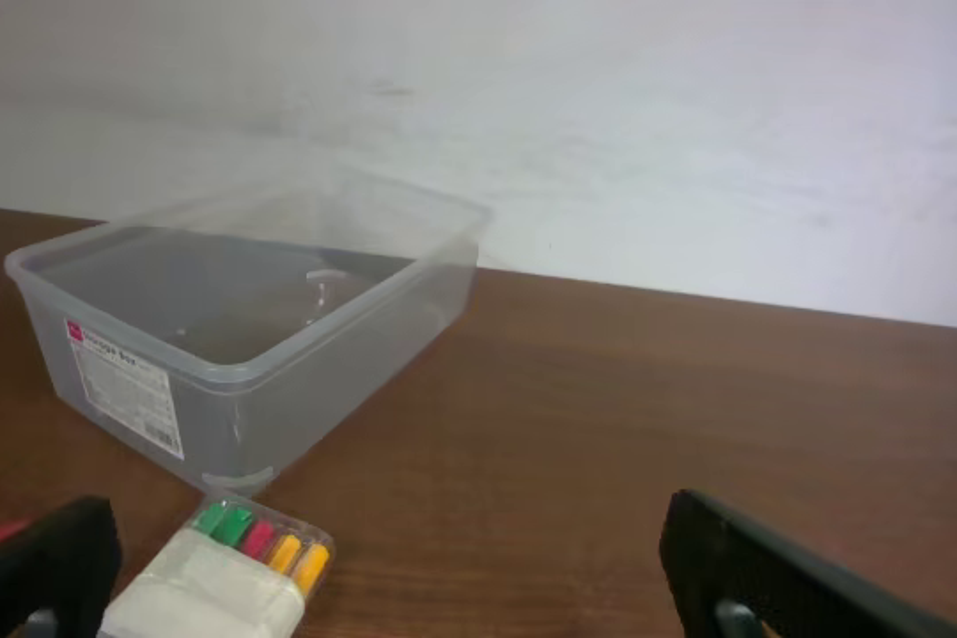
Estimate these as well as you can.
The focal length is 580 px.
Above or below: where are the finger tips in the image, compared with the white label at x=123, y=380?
below
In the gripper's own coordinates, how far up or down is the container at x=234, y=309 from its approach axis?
down 136 millimetres
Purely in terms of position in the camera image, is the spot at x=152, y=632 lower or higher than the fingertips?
lower
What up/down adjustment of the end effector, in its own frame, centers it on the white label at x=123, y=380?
down 84 millimetres
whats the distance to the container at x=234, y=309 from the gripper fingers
423 millimetres
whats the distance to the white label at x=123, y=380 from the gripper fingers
241 millimetres
